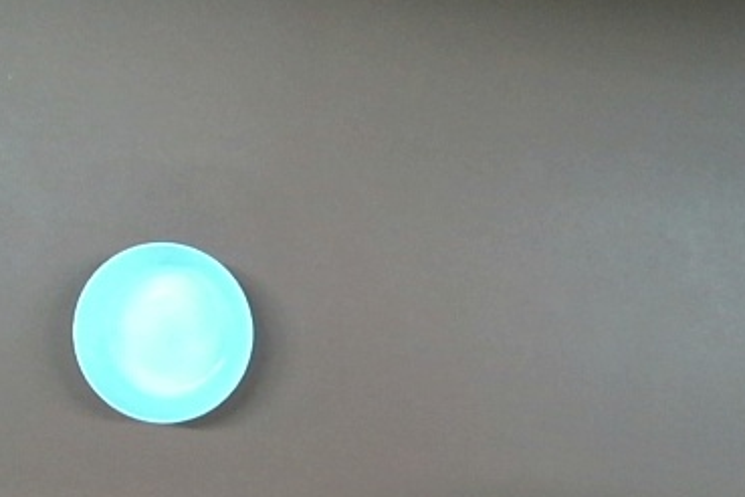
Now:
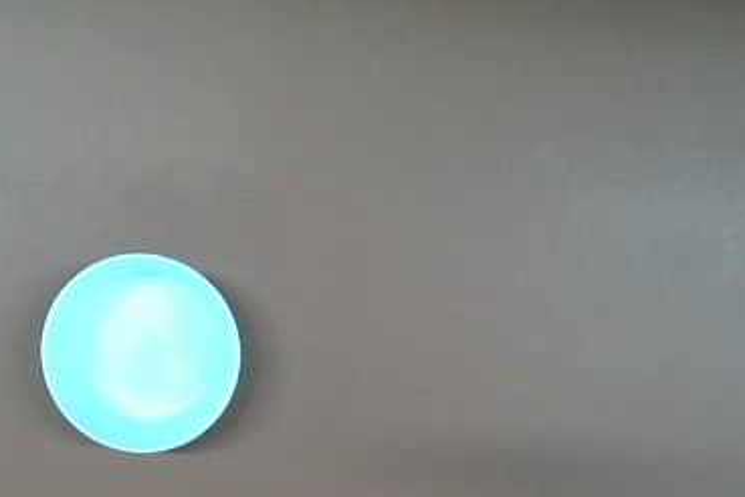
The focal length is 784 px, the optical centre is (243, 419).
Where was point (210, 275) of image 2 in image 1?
[227, 265]
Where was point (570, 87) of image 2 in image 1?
[549, 103]
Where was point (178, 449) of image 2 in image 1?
[194, 422]
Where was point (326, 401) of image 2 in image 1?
[328, 381]
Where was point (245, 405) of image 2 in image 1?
[255, 384]
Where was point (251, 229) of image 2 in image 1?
[263, 224]
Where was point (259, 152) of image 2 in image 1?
[271, 156]
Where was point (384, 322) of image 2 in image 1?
[382, 310]
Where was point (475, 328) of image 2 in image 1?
[464, 316]
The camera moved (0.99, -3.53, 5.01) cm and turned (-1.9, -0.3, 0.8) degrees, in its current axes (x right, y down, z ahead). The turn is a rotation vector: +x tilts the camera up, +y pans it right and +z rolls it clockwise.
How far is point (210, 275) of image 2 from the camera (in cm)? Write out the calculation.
Same point in image 1: (227, 265)
Lens distortion: small
Corrected for the turn = (227, 265) rotated by (1.9, 0.3, -0.8) degrees = (229, 238)
Parallax in y = 238 − 275 = -37 px
Pixels from centre = 238 − 419 = -181 px
Depth = (focal length × move down − pixels from centre × move ahead) / parallax = (784 × (-3.53) − (-181) × 5.01) / (-37) = (-2767.52 − (-906.81)) / (-37) = -1860.71 / (-37) = 50.3 cm
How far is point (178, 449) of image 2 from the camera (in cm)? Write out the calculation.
Same point in image 1: (194, 422)
Lens distortion: small
Corrected for the turn = (194, 422) rotated by (1.9, 0.3, -0.8) degrees = (198, 397)
Parallax in y = 397 − 449 = -52 px
Pixels from centre = 397 − 419 = -22 px
Depth = (focal length × move down − pixels from centre × move ahead) / parallax = (784 × (-3.53) − (-22) × 5.01) / (-52) = (-2767.52 − (-110.22)) / (-52) = -2657.3 / (-52) = 51.1 cm
